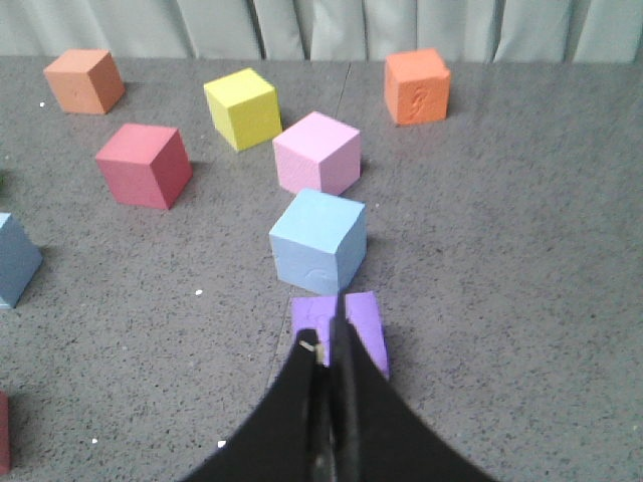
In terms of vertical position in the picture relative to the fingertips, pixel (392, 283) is further up.
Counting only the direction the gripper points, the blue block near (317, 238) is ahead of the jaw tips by 25.7 centimetres.
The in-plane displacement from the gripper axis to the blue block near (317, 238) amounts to 0.5 centimetres to the left and 6.9 centimetres down.
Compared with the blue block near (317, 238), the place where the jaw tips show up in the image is lower.
